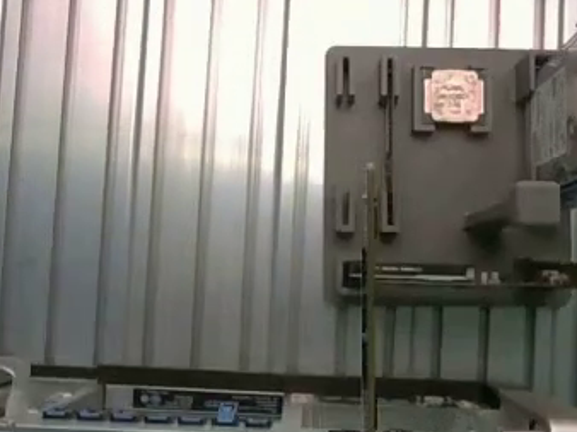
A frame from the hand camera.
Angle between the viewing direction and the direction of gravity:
7 degrees
